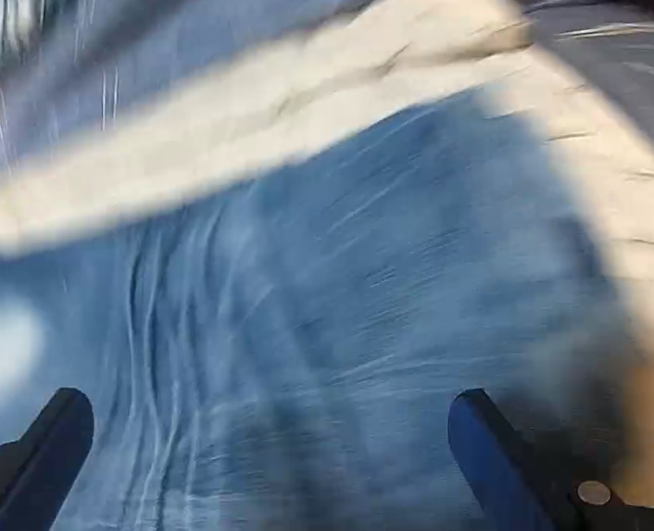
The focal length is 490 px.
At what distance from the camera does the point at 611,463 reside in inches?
5.11

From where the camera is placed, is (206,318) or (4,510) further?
(206,318)

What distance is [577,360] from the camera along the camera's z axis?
156 millimetres

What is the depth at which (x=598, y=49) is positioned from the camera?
27.0 cm

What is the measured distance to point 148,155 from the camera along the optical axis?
35.6cm

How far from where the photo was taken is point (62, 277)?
11.00 inches

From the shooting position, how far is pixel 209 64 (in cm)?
40.7

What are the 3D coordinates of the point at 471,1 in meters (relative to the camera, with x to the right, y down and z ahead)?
(0.110, -0.189, 0.302)

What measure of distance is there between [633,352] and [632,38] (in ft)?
0.839

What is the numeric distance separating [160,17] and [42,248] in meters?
0.257

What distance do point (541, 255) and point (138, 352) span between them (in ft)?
0.627

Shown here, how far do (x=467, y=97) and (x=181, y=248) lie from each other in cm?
18.5

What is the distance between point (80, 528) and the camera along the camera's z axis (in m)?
0.174

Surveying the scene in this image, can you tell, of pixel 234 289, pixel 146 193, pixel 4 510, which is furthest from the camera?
pixel 146 193

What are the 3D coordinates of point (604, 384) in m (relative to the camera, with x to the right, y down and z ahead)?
(0.099, 0.042, 0.147)

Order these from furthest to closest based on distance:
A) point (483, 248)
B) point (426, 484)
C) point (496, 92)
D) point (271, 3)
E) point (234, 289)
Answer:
point (271, 3), point (496, 92), point (234, 289), point (483, 248), point (426, 484)

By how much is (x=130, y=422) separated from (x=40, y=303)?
0.416ft

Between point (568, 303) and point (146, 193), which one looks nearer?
point (568, 303)

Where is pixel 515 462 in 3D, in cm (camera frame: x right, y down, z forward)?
(3.8, 3.8, 8.4)

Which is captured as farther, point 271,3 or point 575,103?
point 271,3

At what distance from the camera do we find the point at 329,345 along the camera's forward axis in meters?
0.191

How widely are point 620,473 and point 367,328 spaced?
11.3cm

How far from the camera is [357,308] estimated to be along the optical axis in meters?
0.197
